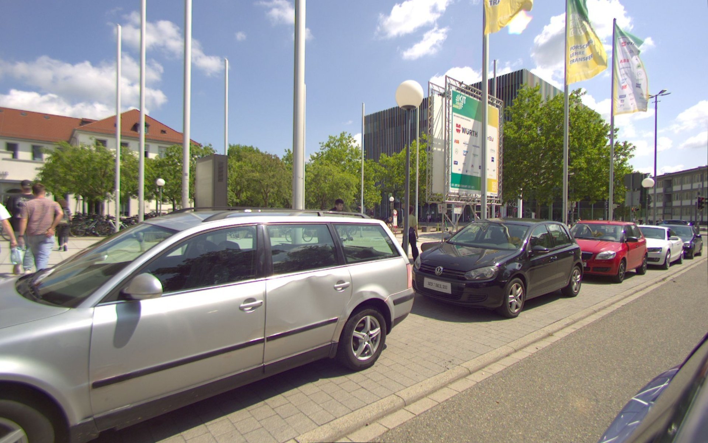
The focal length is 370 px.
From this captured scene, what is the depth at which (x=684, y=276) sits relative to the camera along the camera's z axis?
33.6 feet

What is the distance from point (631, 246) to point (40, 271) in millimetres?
11679

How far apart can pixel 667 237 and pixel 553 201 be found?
15.9 m

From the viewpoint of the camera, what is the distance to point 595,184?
2623 centimetres

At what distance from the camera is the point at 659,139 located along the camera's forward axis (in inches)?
1513

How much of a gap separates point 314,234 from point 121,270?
75.3 ft

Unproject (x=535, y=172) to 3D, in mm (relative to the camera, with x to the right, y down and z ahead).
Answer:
(16734, -3818, 32881)

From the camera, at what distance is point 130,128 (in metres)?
51.8

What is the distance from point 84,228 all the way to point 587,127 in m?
34.3

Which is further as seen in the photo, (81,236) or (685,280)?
(81,236)

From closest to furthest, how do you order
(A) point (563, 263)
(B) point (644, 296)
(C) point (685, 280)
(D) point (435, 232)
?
(A) point (563, 263), (B) point (644, 296), (C) point (685, 280), (D) point (435, 232)

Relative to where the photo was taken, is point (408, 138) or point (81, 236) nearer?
point (408, 138)

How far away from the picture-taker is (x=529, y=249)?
19.6ft

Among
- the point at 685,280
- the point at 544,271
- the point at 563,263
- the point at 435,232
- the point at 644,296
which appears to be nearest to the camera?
the point at 544,271

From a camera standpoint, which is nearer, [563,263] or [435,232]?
[563,263]

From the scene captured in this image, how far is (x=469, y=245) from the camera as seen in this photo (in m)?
6.48

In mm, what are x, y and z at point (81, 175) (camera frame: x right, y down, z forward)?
(-16968, -2527, 23226)

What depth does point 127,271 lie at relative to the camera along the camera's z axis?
3.41 m

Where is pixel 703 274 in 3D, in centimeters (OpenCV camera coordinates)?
(1031, 161, 1065)

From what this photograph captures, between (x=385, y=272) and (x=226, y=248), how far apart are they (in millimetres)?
6360

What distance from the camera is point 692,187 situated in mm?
75736

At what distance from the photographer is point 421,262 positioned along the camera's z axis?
20.2 ft

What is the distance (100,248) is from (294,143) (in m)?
2.90
